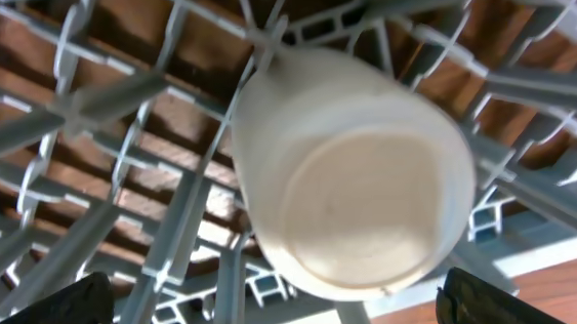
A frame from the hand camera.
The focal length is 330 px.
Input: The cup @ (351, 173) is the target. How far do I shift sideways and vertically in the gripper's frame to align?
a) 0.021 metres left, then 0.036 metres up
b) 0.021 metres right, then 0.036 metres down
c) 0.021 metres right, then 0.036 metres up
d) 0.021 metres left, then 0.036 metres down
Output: c)
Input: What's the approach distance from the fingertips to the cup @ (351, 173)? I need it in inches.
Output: 0.3 inches
